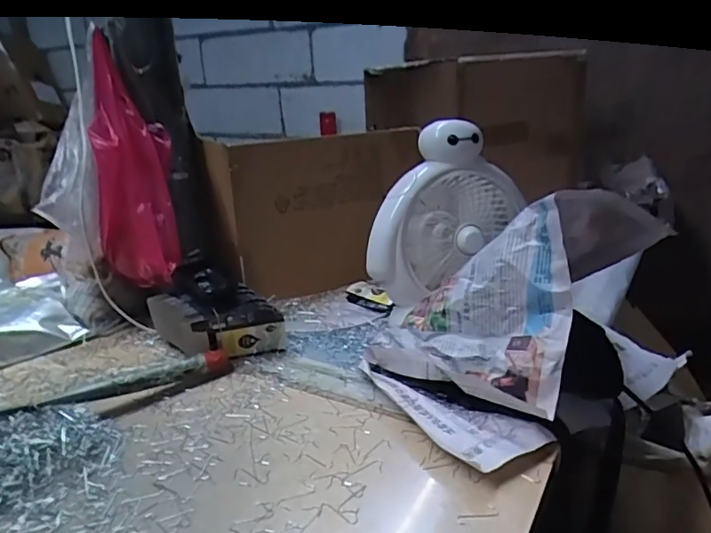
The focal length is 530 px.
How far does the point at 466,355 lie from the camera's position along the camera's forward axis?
1.868 ft

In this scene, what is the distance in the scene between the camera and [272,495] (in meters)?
0.469

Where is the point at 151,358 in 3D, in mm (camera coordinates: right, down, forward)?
(-273, 123, 716)

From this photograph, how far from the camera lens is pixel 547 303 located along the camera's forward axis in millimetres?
529

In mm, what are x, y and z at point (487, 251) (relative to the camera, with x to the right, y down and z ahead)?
(140, -16, 569)

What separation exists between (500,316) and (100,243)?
54.6 cm

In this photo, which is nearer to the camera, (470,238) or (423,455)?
(423,455)

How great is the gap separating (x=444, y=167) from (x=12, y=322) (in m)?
0.621

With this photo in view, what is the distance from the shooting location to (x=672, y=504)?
68.0cm

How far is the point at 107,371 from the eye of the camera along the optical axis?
0.670 m

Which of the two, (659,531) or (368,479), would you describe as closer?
(368,479)

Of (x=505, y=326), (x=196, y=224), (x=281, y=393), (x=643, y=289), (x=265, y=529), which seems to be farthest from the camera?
(x=643, y=289)

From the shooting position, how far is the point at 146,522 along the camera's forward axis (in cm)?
44.6

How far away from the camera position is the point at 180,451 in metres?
0.529

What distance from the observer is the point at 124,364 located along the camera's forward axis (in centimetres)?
69.7

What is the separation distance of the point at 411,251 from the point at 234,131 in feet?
5.651

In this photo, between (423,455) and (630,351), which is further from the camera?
(630,351)

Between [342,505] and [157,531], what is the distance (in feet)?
0.500

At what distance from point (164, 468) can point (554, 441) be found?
1.215ft

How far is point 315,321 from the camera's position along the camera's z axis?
80.0 cm

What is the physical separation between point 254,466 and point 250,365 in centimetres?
19.1

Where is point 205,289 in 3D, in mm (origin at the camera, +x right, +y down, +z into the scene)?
(-204, 31, 728)

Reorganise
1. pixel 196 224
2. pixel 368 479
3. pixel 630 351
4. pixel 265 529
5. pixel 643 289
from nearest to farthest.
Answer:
1. pixel 265 529
2. pixel 368 479
3. pixel 630 351
4. pixel 196 224
5. pixel 643 289
